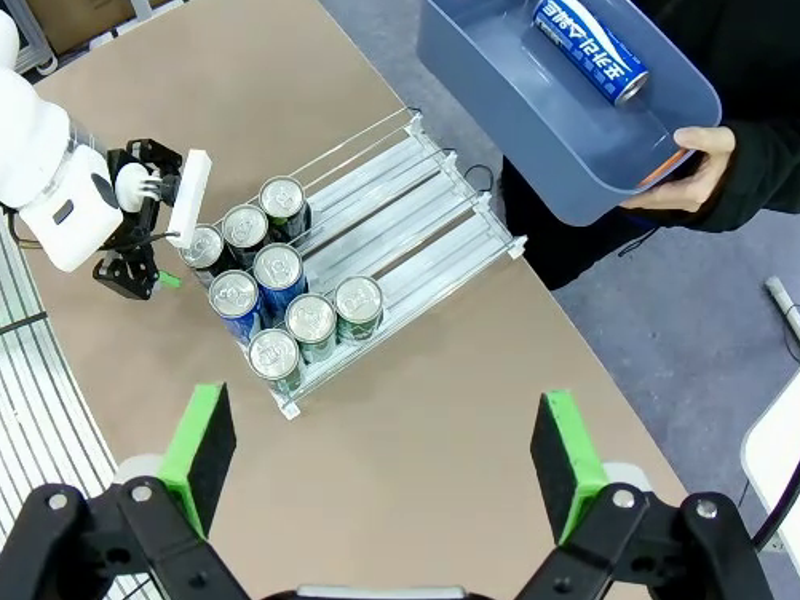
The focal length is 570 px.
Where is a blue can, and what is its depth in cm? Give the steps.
Position in the image: (280, 273)
Opposite edges: (270, 245), (290, 304)
Span in the image = sqrt((290 - 270)^2 + (304 - 245)^2) = 62 px
Actual span: about 6.6 cm
Distance = focal length * actual span / span in the image = 570 * 6.6 / 62 = 60.7 cm
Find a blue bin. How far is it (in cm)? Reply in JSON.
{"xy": [613, 142], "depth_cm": 55.2}
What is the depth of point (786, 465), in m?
0.661
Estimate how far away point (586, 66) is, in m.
0.552
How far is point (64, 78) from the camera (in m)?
0.834
